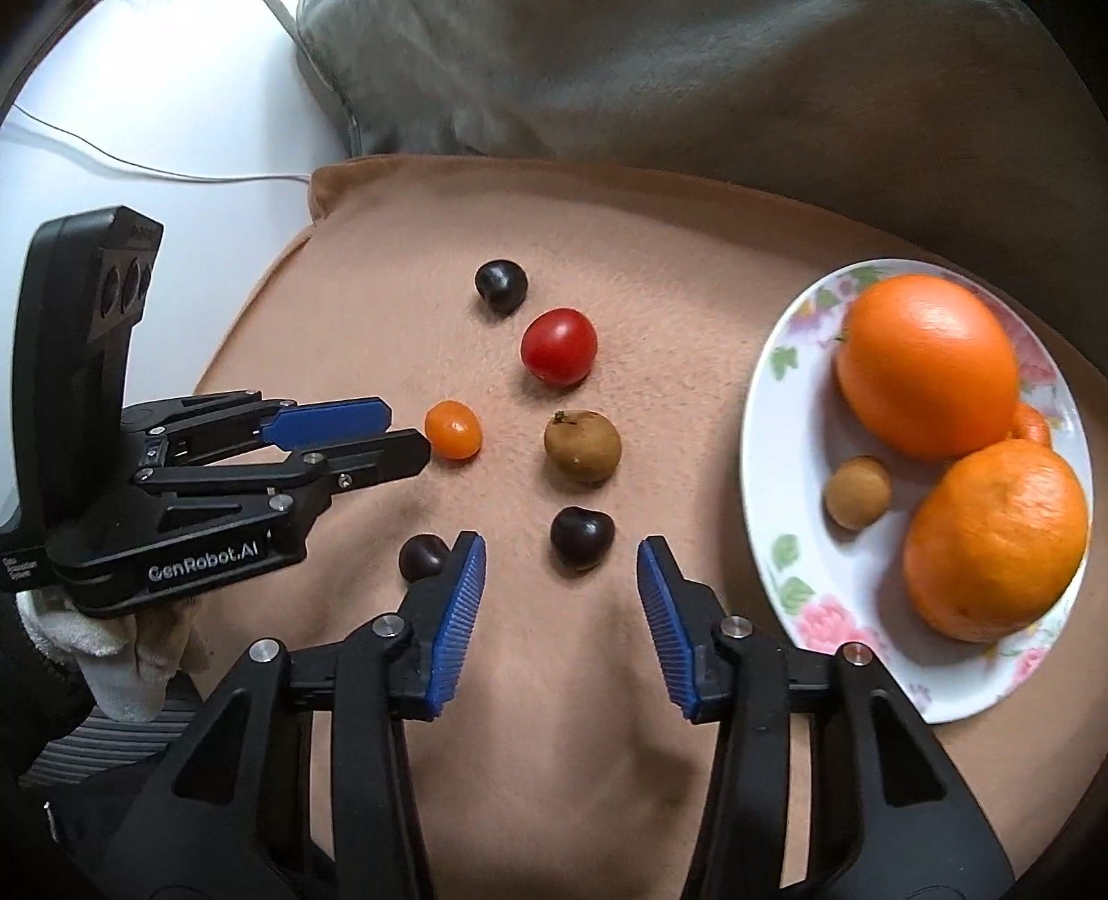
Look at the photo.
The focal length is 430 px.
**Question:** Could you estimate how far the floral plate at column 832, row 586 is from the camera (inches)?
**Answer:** Around 4.4 inches

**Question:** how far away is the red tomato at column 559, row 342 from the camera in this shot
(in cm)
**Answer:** Around 17.0 centimetres

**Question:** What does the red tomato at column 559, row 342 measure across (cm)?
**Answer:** Around 3.1 centimetres

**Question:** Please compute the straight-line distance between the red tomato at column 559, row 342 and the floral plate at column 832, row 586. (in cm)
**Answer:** Around 13.8 centimetres

